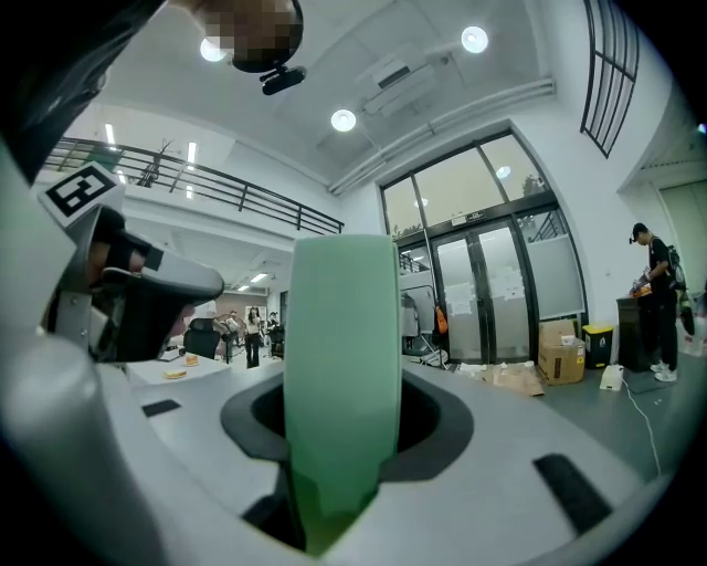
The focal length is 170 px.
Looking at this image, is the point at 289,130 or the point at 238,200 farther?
the point at 289,130

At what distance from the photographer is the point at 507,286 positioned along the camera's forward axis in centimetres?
200.9

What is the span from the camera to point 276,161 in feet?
10.501

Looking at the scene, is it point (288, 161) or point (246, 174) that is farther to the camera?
point (288, 161)

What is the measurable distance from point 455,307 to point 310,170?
14.461 feet

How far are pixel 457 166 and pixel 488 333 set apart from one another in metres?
3.189

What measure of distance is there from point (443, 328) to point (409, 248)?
1.713 metres

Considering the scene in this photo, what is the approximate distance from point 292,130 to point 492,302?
17.975 feet

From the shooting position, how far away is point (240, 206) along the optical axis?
2411 mm

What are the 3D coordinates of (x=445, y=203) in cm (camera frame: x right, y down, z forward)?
(179.0, -145.7, 283.4)

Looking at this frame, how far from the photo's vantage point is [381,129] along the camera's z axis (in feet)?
10.497

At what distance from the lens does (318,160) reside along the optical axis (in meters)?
3.918

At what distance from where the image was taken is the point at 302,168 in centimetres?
353.6

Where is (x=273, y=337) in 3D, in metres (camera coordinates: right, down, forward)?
(-1.972, 1.448, 3.753)

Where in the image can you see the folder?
(344, 355)

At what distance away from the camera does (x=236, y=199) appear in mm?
2436

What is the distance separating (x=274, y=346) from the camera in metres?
3.655

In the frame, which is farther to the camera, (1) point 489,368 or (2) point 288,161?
(2) point 288,161
